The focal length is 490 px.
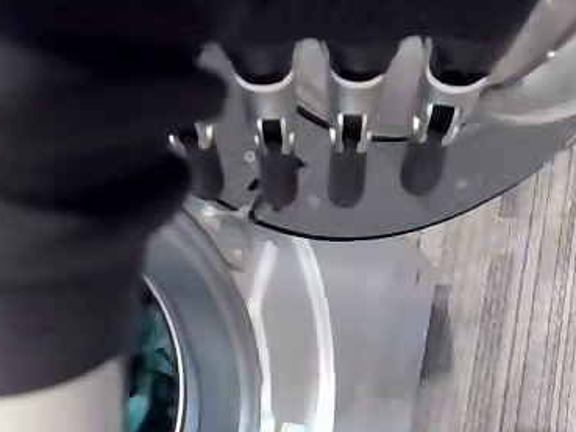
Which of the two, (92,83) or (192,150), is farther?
(192,150)

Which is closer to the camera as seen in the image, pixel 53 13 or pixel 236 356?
pixel 53 13

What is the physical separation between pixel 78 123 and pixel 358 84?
0.287 ft

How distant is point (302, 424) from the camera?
0.367m

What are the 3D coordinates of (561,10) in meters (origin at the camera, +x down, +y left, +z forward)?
(-0.078, -0.105, 0.193)

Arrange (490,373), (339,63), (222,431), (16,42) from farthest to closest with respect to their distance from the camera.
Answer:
(490,373), (222,431), (339,63), (16,42)

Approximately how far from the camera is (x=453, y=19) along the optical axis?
76 mm

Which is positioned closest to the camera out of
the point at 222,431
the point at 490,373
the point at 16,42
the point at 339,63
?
the point at 16,42

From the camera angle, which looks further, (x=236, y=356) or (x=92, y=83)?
(x=236, y=356)

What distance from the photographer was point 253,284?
38.7cm

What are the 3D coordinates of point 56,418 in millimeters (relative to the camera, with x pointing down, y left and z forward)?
(28, 31, 66)

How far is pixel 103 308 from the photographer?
2.59 inches

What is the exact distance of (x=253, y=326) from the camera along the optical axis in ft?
1.185

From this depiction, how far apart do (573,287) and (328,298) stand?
39.4 cm

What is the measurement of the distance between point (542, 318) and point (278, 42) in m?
0.654

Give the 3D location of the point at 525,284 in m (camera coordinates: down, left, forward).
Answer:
(0.093, -0.328, 0.641)

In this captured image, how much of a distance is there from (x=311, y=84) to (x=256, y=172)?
0.116 feet

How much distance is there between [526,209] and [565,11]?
1.832ft

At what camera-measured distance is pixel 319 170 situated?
7.89 inches

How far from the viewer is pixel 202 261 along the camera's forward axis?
14.17 inches

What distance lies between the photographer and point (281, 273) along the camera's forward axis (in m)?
0.386

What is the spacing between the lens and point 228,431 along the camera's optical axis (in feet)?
1.109
